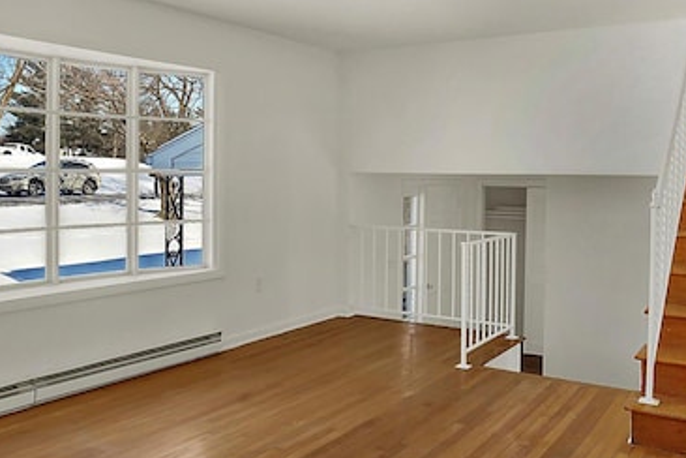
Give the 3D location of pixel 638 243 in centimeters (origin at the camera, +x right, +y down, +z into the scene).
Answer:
(283, 12, 709)

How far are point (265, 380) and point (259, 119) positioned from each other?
219cm

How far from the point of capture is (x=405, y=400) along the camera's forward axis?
14.8 feet

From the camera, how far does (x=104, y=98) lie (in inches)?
193

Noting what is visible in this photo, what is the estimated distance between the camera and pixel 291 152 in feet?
20.7

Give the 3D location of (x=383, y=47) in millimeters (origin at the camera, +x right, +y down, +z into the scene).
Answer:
(367, -1670, 6594)

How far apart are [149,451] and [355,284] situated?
372cm

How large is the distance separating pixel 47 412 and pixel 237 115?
8.58 ft

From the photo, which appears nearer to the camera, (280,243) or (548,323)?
(280,243)

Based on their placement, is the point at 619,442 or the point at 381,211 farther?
the point at 381,211

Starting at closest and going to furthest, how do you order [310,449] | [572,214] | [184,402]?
[310,449] < [184,402] < [572,214]

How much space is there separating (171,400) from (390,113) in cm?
343

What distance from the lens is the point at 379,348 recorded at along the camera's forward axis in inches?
229

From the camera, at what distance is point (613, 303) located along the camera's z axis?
7230 mm

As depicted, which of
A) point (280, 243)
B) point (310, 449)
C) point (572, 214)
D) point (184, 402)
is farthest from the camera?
point (572, 214)

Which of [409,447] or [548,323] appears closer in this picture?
[409,447]

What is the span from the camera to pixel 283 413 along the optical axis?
166 inches

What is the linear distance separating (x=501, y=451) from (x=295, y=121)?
355 cm

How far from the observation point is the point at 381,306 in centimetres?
709

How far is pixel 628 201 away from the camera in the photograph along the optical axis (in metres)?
7.08

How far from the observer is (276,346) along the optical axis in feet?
19.2

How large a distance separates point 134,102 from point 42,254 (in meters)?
1.25

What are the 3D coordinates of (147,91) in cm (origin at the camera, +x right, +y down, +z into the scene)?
(-144, -101, 519)
